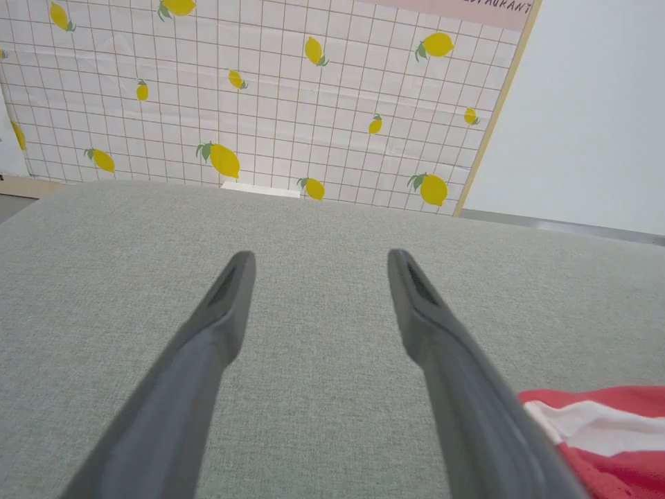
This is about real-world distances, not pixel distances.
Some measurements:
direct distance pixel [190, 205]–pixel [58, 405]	24.7 cm
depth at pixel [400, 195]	98.2 cm
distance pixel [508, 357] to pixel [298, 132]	75.6 cm
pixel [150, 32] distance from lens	71.7 cm
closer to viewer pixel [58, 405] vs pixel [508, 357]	pixel [58, 405]
